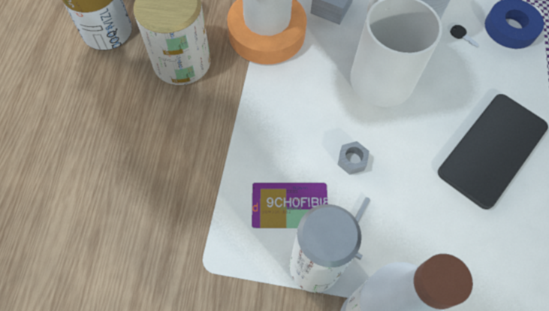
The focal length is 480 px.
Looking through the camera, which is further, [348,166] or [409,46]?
[409,46]

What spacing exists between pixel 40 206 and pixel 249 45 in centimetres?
30.7

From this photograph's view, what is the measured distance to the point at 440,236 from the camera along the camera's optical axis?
0.53 metres

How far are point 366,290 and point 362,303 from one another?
0.02 metres

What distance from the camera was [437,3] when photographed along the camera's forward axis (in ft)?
1.80

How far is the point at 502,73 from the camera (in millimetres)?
621

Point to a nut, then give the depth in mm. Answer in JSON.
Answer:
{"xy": [357, 150], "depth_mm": 560}

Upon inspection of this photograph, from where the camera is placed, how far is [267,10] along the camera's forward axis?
55.5cm

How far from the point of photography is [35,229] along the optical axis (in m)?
0.52

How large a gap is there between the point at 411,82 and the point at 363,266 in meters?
0.22

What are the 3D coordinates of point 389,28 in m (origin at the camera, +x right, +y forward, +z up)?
(0.141, 0.582, 0.155)

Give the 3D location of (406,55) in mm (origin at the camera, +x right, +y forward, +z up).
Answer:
(139, 501, 105)

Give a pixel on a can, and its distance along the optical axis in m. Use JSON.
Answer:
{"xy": [173, 31], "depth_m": 0.508}

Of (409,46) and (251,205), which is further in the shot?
(409,46)

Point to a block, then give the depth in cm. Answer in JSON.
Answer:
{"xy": [333, 0], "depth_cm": 62.6}

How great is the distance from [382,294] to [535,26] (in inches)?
18.83

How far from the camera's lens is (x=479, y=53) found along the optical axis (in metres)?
0.63

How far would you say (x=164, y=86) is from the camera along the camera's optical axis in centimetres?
60.3

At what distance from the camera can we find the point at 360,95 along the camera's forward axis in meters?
0.60
